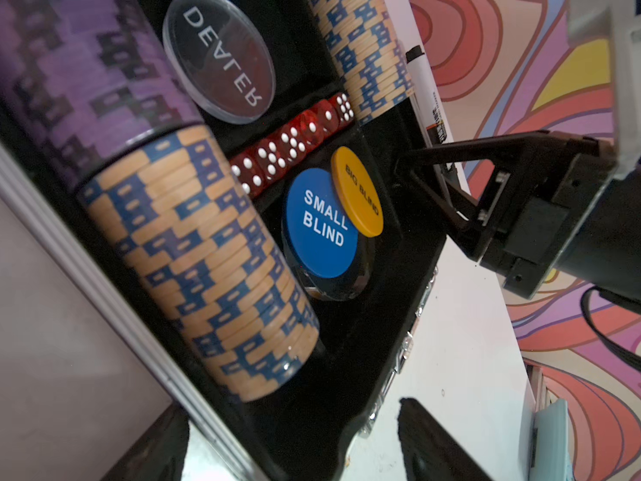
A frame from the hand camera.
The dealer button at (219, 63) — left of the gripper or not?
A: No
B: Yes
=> B: Yes
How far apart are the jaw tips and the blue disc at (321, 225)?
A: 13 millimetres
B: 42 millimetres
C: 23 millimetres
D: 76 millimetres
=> D: 76 millimetres
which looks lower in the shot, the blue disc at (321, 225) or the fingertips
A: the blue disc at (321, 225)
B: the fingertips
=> B: the fingertips
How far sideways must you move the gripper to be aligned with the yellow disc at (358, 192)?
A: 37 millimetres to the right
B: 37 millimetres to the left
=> A: 37 millimetres to the right
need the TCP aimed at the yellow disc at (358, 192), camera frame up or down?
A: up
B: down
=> A: up
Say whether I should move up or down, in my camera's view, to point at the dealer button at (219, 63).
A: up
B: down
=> A: up
